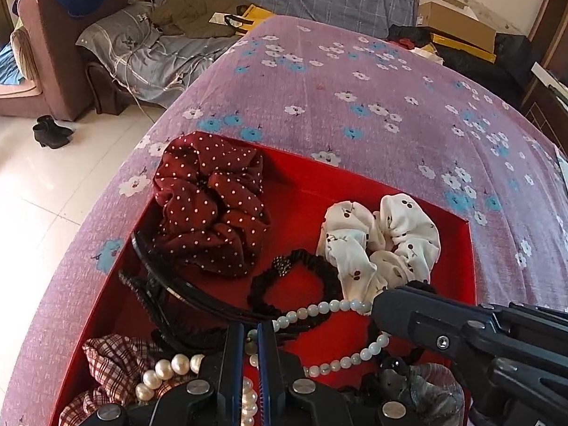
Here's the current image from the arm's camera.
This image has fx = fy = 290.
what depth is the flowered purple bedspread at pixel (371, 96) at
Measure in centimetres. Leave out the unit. 31.8
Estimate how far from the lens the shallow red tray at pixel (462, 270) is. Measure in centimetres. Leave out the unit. 18.2
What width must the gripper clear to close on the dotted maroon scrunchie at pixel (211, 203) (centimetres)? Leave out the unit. 7.7
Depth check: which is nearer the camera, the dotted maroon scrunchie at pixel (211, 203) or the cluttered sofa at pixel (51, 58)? dotted maroon scrunchie
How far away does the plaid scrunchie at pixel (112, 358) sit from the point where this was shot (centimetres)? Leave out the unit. 13.0
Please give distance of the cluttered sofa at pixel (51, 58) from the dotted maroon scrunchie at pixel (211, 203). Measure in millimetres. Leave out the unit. 1603
